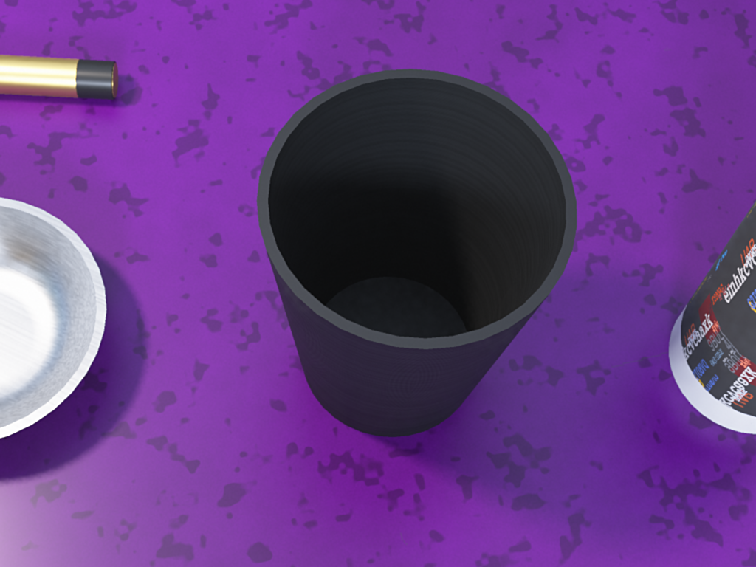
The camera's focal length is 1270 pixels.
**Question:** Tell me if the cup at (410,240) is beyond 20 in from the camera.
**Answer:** no

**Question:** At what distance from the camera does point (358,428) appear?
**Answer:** 16.6 in

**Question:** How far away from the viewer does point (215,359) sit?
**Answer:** 17.1 in

